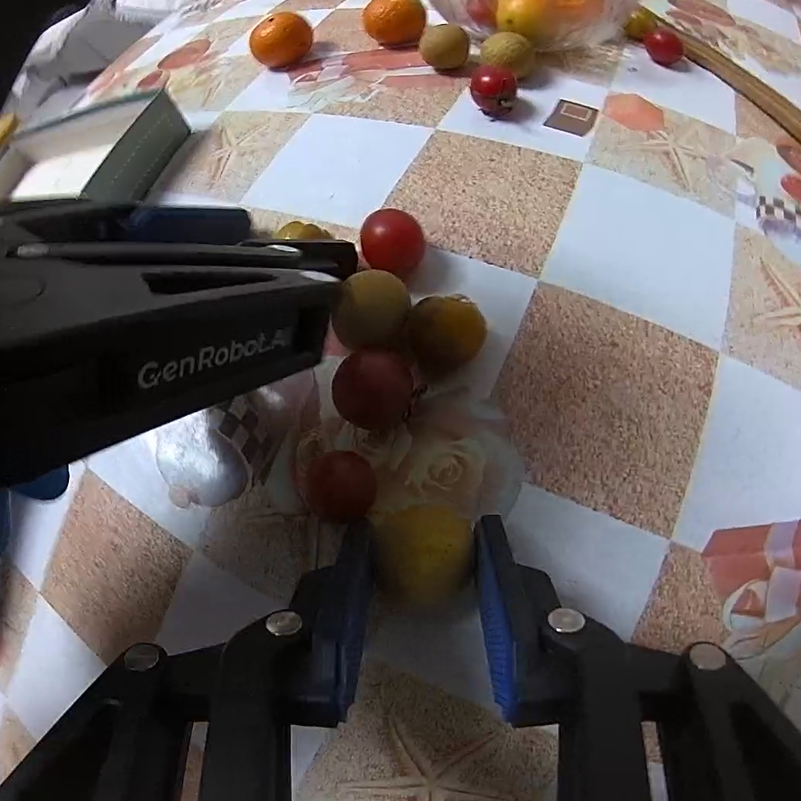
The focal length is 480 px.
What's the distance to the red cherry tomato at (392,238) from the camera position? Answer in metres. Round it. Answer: 0.15 m.
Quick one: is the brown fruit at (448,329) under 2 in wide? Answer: Yes.
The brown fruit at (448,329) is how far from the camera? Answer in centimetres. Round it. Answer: 13 cm.
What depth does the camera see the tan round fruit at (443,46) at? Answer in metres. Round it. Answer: 0.18 m.
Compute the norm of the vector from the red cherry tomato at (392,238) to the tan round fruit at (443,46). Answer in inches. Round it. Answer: 5 in.
